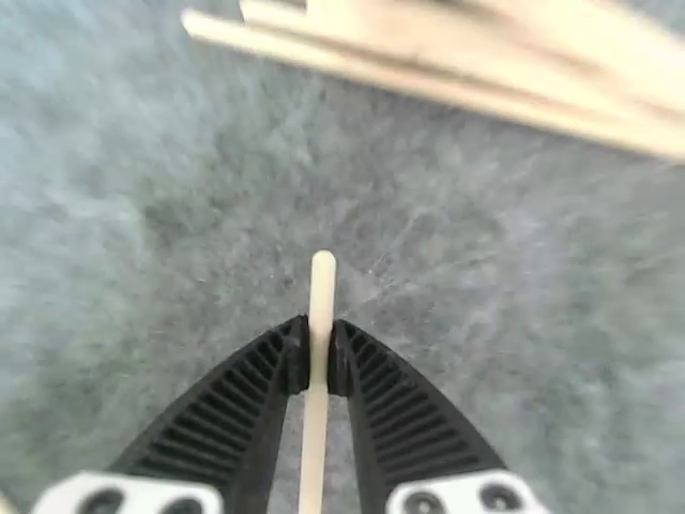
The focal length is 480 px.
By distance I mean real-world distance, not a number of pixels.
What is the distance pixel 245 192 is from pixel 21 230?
0.070 metres

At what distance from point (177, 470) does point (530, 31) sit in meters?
0.155

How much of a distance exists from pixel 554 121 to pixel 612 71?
25mm

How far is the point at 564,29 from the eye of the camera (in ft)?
0.509

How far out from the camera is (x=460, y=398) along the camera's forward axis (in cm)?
16.1

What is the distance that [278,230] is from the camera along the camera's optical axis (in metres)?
0.155

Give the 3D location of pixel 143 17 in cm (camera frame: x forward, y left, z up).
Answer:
(14.7, 6.3, 7.3)

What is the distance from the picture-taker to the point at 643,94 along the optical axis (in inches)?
6.21

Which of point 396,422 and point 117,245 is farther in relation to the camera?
point 117,245

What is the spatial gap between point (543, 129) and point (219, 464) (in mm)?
137

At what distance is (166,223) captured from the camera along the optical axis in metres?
0.153

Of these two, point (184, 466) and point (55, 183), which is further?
point (55, 183)

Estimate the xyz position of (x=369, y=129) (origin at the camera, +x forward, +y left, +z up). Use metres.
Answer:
(0.154, -0.005, 0.041)

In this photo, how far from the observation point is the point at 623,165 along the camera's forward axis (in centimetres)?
15.9

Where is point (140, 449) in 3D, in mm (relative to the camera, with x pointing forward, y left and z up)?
(84, 37, -33)

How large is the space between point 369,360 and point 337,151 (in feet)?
0.232

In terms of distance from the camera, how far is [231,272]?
0.155 m

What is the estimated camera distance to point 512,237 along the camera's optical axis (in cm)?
15.9

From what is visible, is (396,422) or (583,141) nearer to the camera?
(396,422)

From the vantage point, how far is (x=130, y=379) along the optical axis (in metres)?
0.155

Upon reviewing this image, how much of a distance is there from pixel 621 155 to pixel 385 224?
0.081 meters
